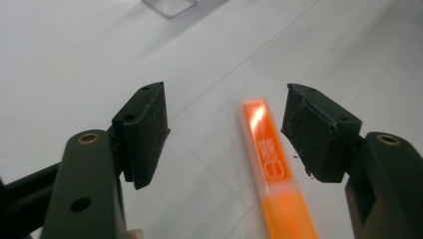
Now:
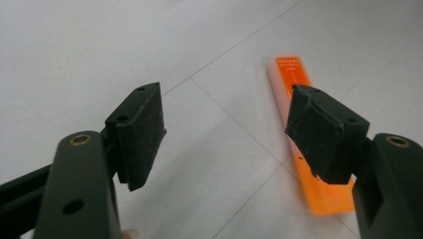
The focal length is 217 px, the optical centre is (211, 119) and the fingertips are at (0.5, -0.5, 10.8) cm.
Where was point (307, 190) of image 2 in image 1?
[270, 231]
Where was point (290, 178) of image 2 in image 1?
[258, 224]
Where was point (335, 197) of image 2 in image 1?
out of view
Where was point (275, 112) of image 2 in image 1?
[244, 155]
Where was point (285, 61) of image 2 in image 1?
[251, 106]
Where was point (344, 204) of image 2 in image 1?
out of view
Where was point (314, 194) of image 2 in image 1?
[275, 234]
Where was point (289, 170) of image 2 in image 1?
[257, 215]
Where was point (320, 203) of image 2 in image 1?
out of view
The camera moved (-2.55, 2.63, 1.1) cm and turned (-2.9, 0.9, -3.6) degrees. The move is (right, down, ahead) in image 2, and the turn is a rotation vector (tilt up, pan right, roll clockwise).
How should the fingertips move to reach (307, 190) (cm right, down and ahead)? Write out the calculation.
Match in image 1: (270, 231)
Lens distortion: small
Corrected for the turn = (270, 231) rotated by (2.9, -0.9, 3.6) degrees = (258, 220)
Parallax in x = 258 − 307 = -49 px
Pixels from centre = 258 − 211 = 47 px
Depth = (focal length × move right − pixels from centre × move ahead) / parallax = (217 × (-2.55) − 47 × 1.1) / (-49) = (-553.35 − 51.7) / (-49) = -605.05 / (-49) = 12.3 cm
Right of the camera = (x − centre x) × depth / focal length = (307 − 211) × 12.3 / 217 = 5.4 cm
Down from the camera = (y − centre y) × depth / focal length = (190 − 119) × 12.3 / 217 = 4.0 cm
From the fingertips = (right, down, depth) − fingertips = (5.4, 4.0, 12.3) − (0.5, -0.5, 10.8) = (4.9, 4.5, 1.5) cm
Is that point where the fingertips would close? no
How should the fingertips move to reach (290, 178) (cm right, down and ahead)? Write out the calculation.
Match in image 1: (258, 224)
Lens distortion: small
Corrected for the turn = (258, 224) rotated by (2.9, -0.9, 3.6) degrees = (247, 213)
Parallax in x = 247 − 290 = -43 px
Pixels from centre = 247 − 211 = 36 px
Depth = (focal length × move right − pixels from centre × move ahead) / parallax = (217 × (-2.55) − 36 × 1.1) / (-43) = (-553.35 − 39.6) / (-43) = -592.95 / (-43) = 13.8 cm
Right of the camera = (x − centre x) × depth / focal length = (290 − 211) × 13.8 / 217 = 5.0 cm
Down from the camera = (y − centre y) × depth / focal length = (178 − 119) × 13.8 / 217 = 3.8 cm
From the fingertips = (right, down, depth) − fingertips = (5.0, 3.8, 13.8) − (0.5, -0.5, 10.8) = (4.5, 4.3, 3.0) cm
Is that point where the fingertips would close? no
